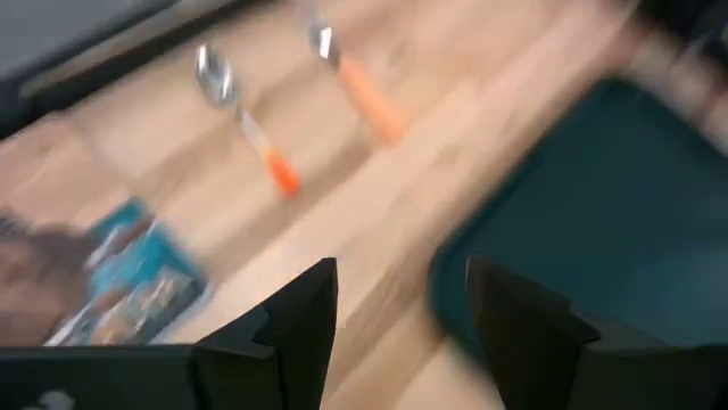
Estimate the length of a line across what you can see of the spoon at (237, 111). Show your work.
Real size: about 18.3 cm
Opposite edges: (198, 47), (288, 196)
Size in pixels = sqrt((288 - 198)^2 + (196 - 47)^2) = 174 px
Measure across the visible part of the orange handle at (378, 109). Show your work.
Real size: about 12.0 cm
Opposite edges: (340, 58), (401, 138)
Size in pixels = sqrt((401 - 340)^2 + (138 - 58)^2) = 101 px
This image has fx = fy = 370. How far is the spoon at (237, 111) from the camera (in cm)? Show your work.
Depth = focal length * real size / size in pixels = 370 * 18.3 / 174 = 38.9 cm
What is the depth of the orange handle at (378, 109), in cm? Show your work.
Depth = focal length * real size / size in pixels = 370 * 12.0 / 101 = 44.0 cm
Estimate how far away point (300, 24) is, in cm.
43.2
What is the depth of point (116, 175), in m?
0.337
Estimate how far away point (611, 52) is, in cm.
51.2
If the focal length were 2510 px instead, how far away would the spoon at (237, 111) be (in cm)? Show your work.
Depth = focal length * real size / size in pixels = 2510 * 18.3 / 174 = 264.0 cm
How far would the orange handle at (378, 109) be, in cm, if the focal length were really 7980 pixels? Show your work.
Depth = focal length * real size / size in pixels = 7980 * 12.0 / 101 = 948.1 cm
